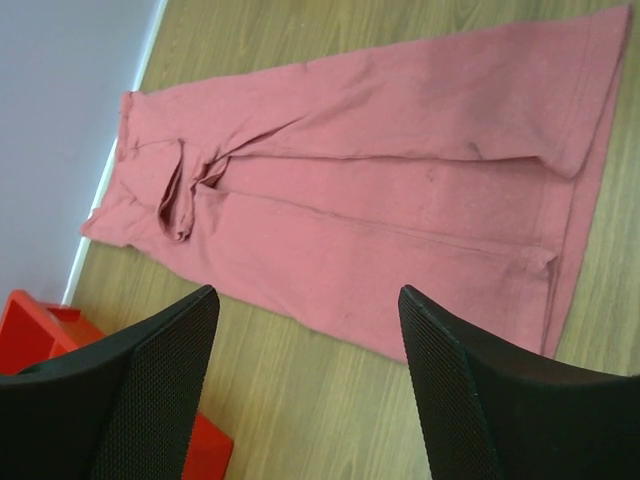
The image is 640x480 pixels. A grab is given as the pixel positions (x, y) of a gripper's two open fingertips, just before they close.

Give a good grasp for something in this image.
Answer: [[138, 211], [166, 158]]

